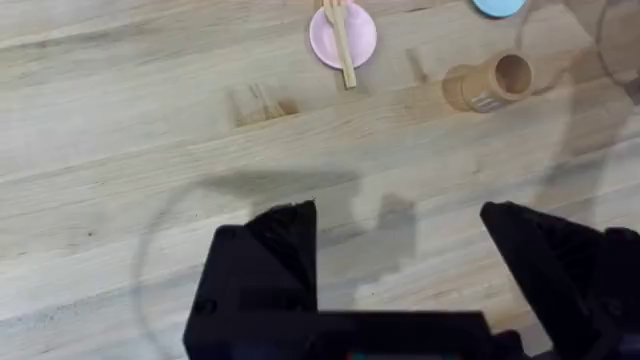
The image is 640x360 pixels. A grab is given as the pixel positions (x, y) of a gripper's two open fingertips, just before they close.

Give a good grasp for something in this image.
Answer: [[480, 53], [509, 114]]

